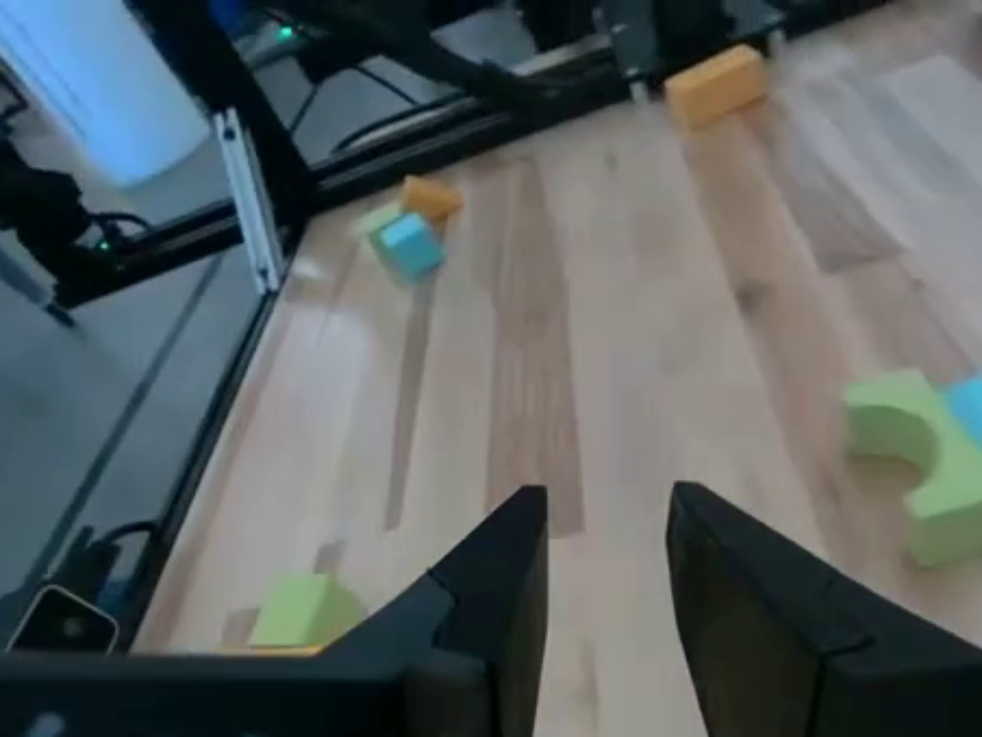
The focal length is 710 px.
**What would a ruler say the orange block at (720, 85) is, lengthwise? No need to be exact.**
About 68 mm.

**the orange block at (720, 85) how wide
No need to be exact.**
About 37 mm.

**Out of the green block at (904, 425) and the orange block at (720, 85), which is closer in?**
The green block.

